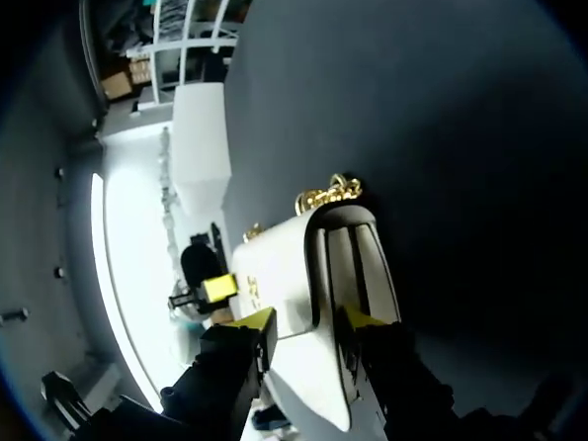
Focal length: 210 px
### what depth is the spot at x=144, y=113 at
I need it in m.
2.39

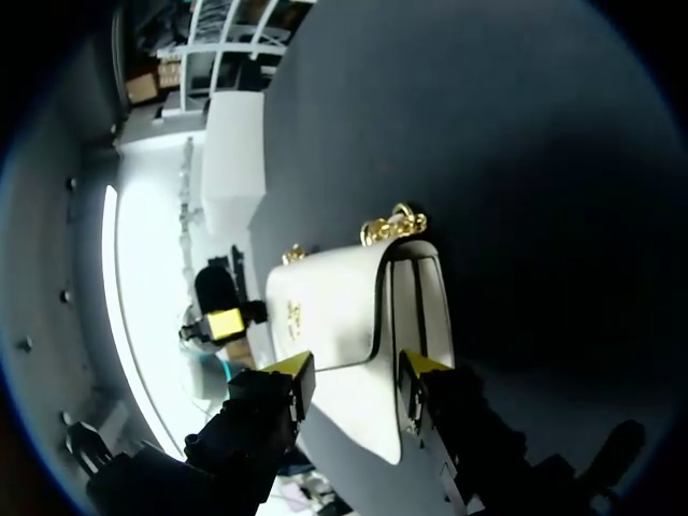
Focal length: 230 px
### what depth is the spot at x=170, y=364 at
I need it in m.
1.51

